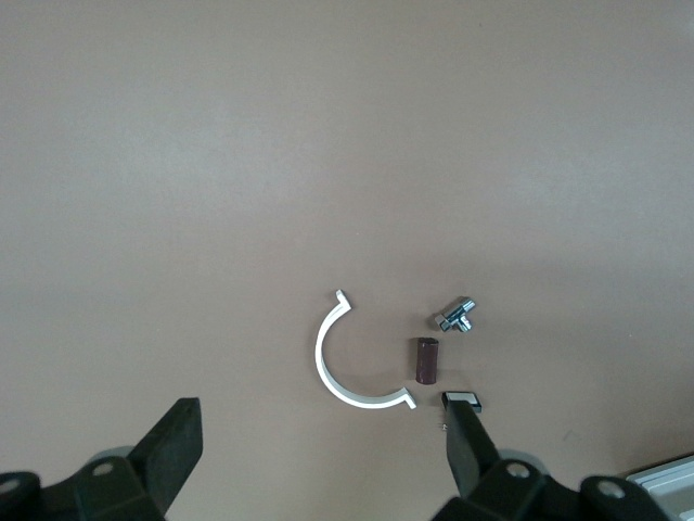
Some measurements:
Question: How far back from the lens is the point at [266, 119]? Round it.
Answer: 56 centimeters

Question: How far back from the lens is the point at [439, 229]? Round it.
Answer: 59 centimeters

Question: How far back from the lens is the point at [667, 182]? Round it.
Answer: 58 centimeters

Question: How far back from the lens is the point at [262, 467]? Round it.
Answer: 63 centimeters

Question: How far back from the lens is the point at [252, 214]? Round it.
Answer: 58 centimeters

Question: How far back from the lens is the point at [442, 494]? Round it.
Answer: 64 centimeters

